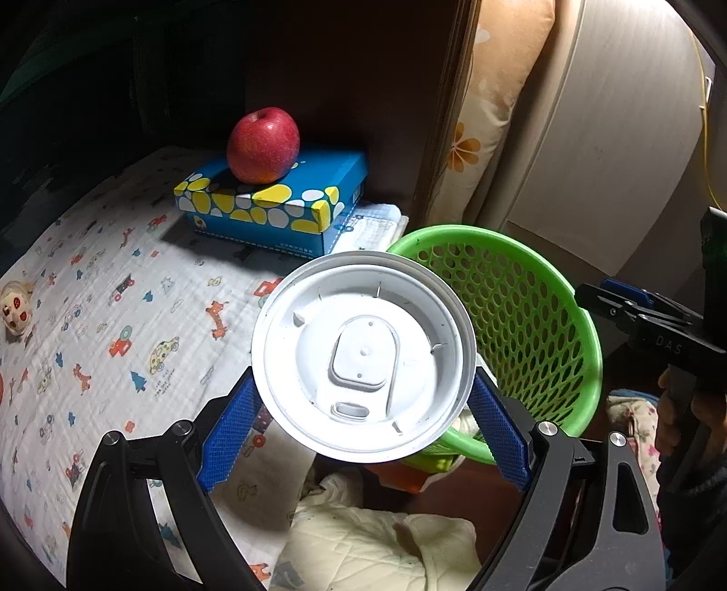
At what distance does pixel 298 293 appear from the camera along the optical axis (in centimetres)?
12.6

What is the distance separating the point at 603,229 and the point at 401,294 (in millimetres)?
651

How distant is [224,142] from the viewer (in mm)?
558

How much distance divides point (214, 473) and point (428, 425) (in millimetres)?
80

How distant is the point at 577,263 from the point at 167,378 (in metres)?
0.834

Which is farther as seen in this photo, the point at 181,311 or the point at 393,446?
the point at 181,311

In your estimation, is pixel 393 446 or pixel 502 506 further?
pixel 502 506

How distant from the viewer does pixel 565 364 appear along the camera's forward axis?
0.881 feet

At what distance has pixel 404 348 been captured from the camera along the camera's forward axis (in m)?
0.121

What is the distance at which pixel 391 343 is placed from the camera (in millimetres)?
122

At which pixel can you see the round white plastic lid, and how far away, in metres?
(363,368), 0.116 metres

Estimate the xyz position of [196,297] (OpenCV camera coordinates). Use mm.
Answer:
(-200, 4, 288)

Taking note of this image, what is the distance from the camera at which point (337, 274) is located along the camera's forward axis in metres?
0.133

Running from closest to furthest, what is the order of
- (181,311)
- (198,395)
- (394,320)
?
(394,320), (198,395), (181,311)

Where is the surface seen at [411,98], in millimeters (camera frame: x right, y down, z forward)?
(57, -241, 283)

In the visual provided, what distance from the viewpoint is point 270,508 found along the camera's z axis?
164 millimetres

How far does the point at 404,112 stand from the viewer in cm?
30.0

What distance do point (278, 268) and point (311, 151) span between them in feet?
0.544
